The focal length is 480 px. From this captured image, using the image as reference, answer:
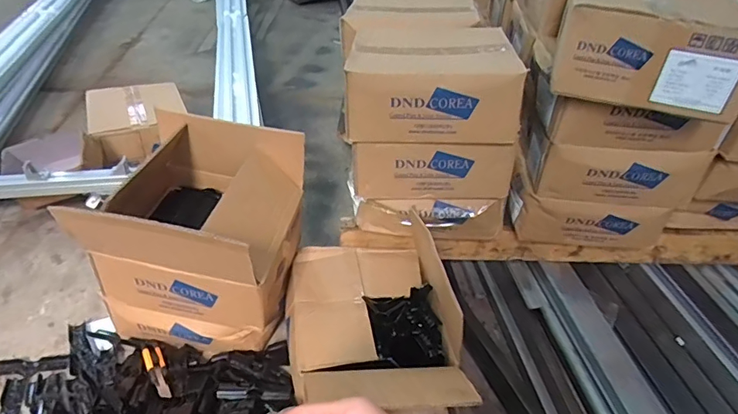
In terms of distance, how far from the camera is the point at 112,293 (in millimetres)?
873

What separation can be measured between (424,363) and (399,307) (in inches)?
4.76

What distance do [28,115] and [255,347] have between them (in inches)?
53.05

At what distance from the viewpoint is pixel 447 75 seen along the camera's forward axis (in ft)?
2.598

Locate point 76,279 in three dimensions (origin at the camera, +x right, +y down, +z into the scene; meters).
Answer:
(-0.668, 0.167, 1.085)

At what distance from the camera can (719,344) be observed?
1010 mm

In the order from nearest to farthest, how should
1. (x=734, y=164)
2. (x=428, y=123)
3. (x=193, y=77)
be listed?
1. (x=428, y=123)
2. (x=734, y=164)
3. (x=193, y=77)

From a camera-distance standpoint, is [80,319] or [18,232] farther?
[18,232]

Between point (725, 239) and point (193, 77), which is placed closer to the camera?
point (725, 239)

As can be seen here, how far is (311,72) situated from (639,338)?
1.627 m

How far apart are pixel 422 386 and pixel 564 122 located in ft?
1.756

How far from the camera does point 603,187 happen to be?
95.9 cm

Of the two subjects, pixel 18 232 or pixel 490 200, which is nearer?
pixel 490 200

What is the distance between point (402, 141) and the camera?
0.884m

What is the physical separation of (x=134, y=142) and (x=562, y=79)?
1163 millimetres

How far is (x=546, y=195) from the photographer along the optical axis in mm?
998

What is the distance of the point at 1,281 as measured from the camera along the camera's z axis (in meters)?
1.064

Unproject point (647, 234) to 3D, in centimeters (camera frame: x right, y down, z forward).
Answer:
(63.3, 6.2, 108.0)

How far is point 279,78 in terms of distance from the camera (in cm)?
211.2

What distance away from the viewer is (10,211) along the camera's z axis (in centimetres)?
126.9

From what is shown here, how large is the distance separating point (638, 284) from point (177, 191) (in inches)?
42.44

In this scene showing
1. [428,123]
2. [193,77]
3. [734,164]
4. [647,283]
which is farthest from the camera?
[193,77]

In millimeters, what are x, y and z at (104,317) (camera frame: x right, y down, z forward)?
(-559, 234, 1003)
